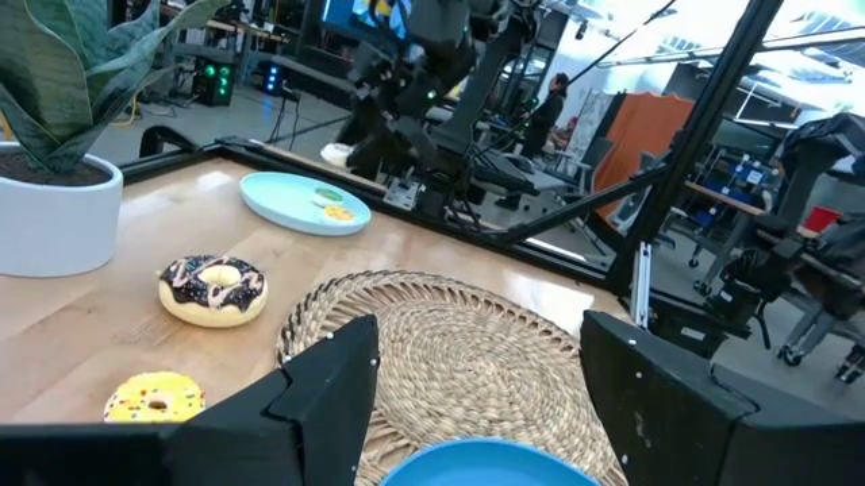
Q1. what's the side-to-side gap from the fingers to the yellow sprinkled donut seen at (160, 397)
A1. left by 174 mm

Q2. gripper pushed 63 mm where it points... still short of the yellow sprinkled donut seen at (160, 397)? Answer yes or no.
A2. yes

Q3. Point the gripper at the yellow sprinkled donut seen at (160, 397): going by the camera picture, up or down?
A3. down

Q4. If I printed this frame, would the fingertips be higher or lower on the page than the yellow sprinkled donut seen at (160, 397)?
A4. higher

